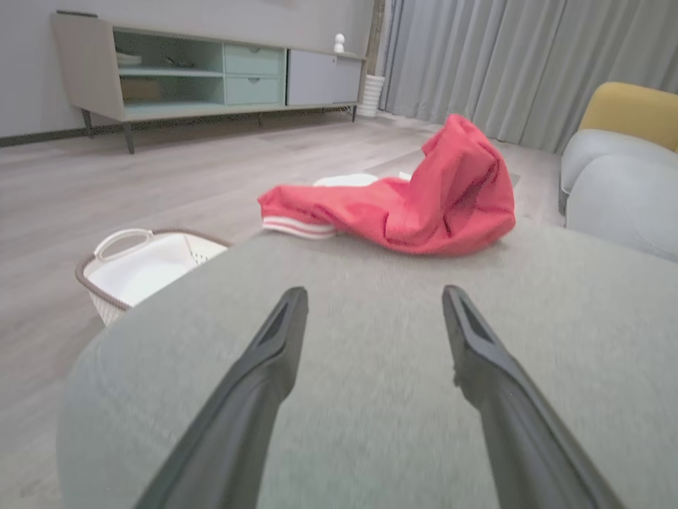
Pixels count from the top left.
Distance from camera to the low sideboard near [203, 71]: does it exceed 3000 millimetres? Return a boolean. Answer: false
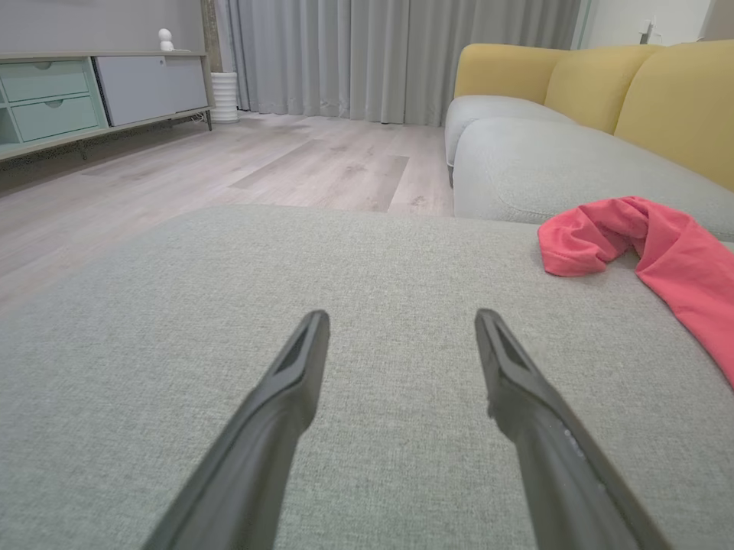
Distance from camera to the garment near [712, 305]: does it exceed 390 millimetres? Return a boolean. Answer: false
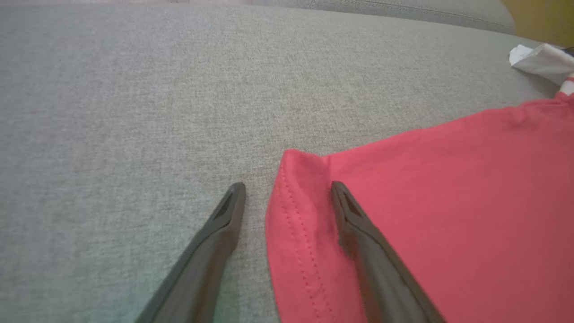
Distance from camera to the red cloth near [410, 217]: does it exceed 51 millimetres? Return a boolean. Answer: true
